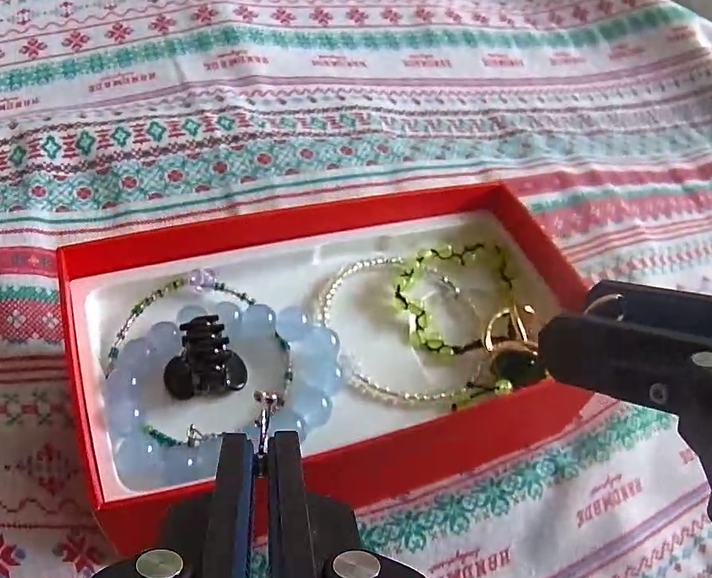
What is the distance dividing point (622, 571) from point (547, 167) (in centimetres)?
23.4

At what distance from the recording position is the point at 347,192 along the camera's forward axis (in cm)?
28.1

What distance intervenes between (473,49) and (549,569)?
14.39 inches

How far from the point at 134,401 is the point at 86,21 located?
29.0 centimetres

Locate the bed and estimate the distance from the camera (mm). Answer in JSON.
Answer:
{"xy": [189, 77], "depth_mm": 316}

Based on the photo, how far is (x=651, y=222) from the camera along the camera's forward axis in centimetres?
33.5

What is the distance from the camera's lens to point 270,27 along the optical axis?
1.184 ft

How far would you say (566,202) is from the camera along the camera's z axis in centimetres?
32.3

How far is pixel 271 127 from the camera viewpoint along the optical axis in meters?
0.292

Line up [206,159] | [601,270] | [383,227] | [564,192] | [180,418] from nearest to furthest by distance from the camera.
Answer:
[180,418] → [383,227] → [206,159] → [601,270] → [564,192]

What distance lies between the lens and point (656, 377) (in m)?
0.117

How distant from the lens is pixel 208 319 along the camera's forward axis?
0.170 m

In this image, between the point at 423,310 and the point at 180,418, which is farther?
the point at 423,310

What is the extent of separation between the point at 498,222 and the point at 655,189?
0.197 meters

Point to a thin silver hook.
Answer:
(263, 421)

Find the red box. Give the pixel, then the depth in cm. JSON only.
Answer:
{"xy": [331, 462], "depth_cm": 14.6}

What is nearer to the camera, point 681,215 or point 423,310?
point 423,310

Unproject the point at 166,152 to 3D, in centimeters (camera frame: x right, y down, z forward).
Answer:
(-9.1, -6.7, 26.5)

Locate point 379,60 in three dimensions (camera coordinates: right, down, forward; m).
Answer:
(0.020, -0.159, 0.382)

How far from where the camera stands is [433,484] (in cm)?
19.6
